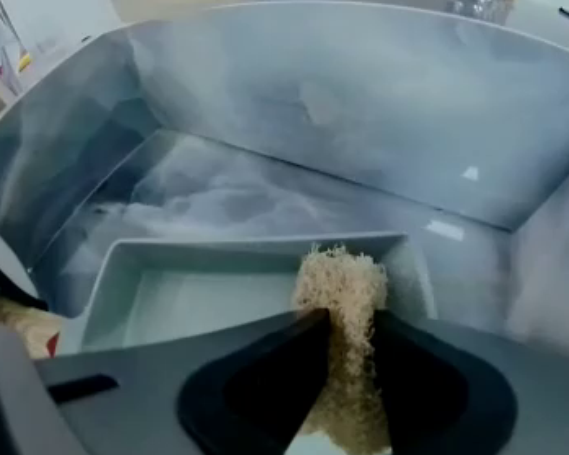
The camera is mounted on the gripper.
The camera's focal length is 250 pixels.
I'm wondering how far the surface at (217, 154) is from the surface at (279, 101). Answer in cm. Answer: Approximately 11.4cm
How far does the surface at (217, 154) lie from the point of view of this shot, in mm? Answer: Approximately 251mm
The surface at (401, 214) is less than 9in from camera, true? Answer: Yes
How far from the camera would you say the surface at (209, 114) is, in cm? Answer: Approximately 22.0cm
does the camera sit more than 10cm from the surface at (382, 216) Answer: Yes
